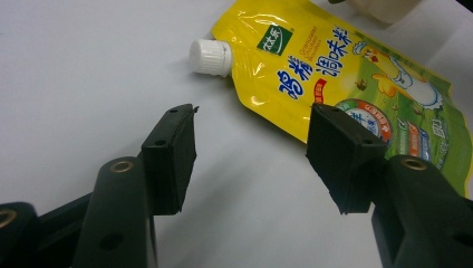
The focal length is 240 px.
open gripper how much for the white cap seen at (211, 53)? ~1.0 in
